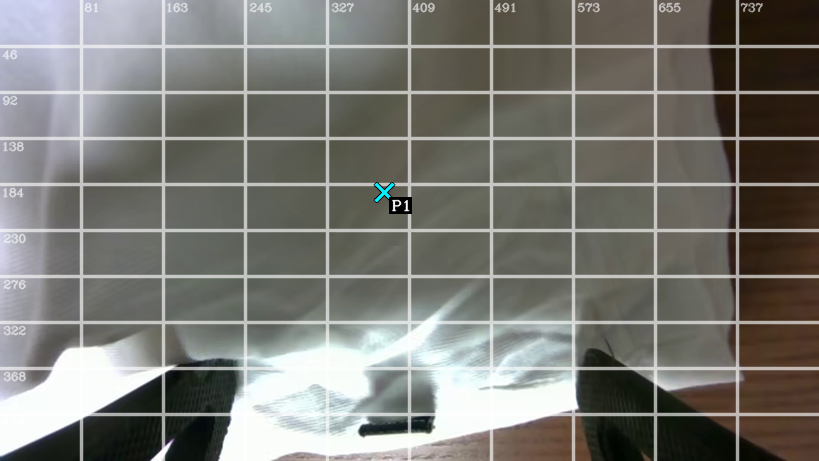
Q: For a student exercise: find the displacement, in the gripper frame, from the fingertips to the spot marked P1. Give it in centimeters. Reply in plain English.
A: 0.4 centimeters to the left, 4.2 centimeters up and 0.9 centimeters forward, gripper frame.
